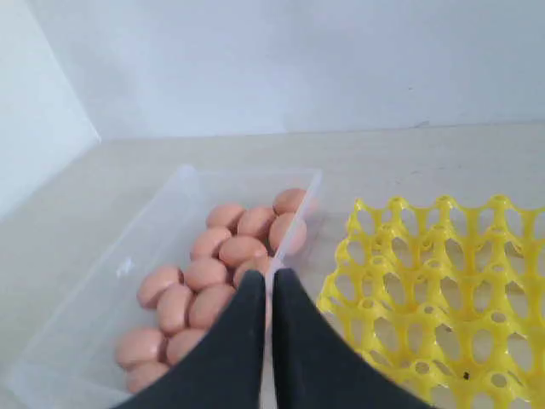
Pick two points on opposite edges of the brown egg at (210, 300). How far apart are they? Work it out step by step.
Actual size ≈ 5.1 cm
Edge pixels: (192, 326), (223, 284)
Size in the image = √((223 − 192)² + (326 − 284)²) = 52 px
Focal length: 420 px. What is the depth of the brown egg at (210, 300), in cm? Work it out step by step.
Depth = focal length × actual size / size in the image = 420 × 5.1 / 52 = 41.2 cm
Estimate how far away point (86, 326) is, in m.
0.476
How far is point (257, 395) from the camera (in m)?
0.065
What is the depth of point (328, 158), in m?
0.679
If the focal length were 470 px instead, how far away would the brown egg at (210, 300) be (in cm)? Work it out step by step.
Depth = focal length × actual size / size in the image = 470 × 5.1 / 52 = 46.1 cm
